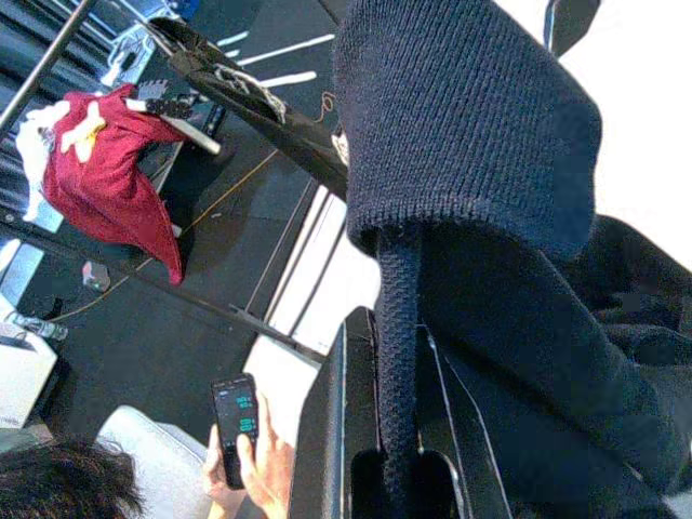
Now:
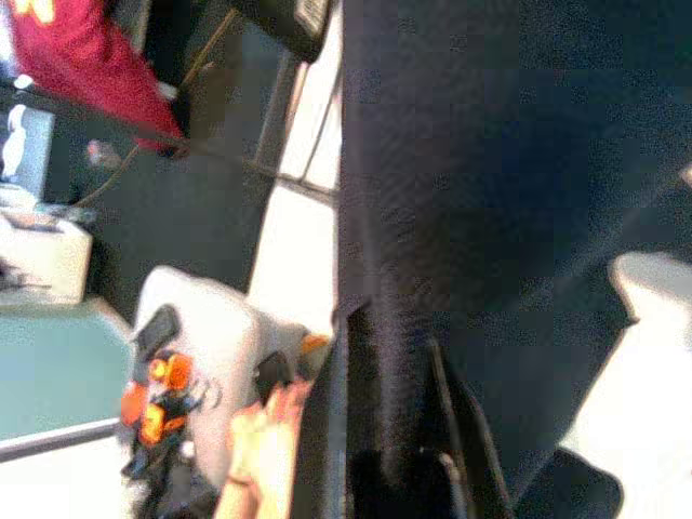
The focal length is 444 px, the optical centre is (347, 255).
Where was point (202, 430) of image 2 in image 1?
out of view
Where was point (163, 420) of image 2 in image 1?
out of view
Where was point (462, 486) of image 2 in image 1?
on the gripper
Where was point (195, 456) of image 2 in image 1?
out of view
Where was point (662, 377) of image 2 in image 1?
out of view
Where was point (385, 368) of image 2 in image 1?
moved
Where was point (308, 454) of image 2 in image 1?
on the gripper
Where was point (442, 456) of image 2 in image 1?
on the gripper
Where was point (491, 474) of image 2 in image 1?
on the gripper
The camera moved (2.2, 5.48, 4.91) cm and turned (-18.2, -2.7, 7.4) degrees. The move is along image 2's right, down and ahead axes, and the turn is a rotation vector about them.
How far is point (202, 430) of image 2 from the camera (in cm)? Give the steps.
Match in image 1: out of view, so can't triangulate
Estimated depth ≈ 103.1 cm
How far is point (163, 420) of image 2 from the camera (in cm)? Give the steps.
Match in image 1: out of view, so can't triangulate
Estimated depth ≈ 102.4 cm
